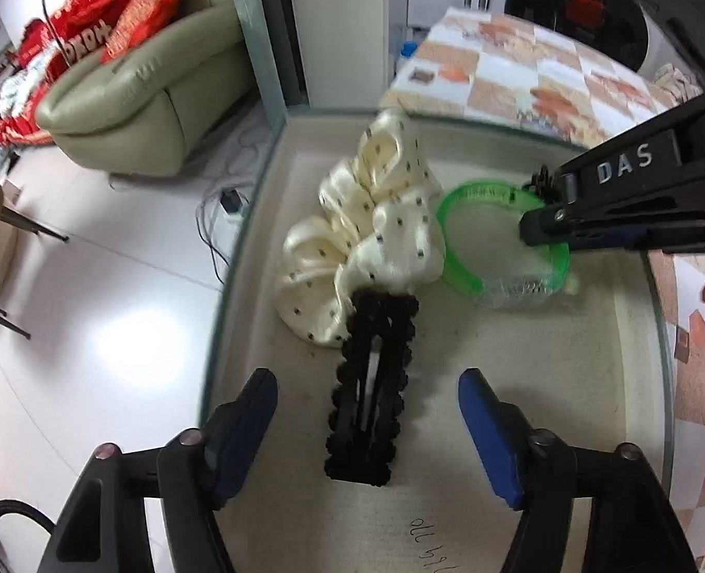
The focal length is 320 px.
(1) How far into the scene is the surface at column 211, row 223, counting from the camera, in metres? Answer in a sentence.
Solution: The surface at column 211, row 223 appears at a camera distance of 0.878 m.
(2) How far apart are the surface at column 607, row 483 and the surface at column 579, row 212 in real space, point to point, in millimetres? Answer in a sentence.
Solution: The surface at column 579, row 212 lies at a distance from the surface at column 607, row 483 of about 99 mm.
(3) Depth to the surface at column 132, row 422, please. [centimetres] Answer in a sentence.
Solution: The surface at column 132, row 422 sits 66.1 cm from the camera.
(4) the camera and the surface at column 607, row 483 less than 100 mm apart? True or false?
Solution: True.
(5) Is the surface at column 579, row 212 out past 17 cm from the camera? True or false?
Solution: False.
